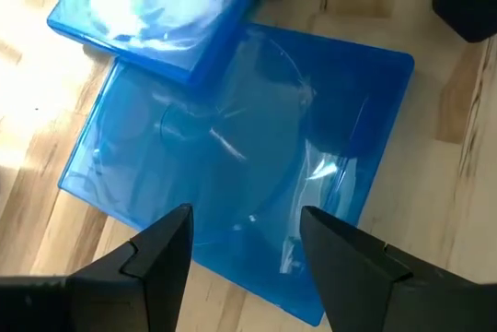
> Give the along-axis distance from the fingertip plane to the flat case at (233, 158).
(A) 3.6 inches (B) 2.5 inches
B
